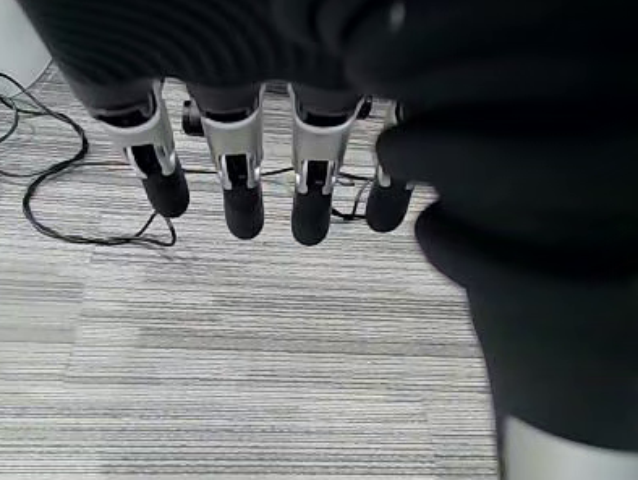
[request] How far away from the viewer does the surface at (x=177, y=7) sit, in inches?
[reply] Approx. 2.7 in
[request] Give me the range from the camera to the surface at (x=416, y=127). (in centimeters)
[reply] Approx. 6.5 cm
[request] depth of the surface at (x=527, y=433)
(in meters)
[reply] Approx. 0.074 m
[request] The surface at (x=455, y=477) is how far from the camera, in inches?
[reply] Approx. 22.1 in
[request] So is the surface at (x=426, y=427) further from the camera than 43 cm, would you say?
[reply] Yes
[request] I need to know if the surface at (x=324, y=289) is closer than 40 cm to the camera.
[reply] No
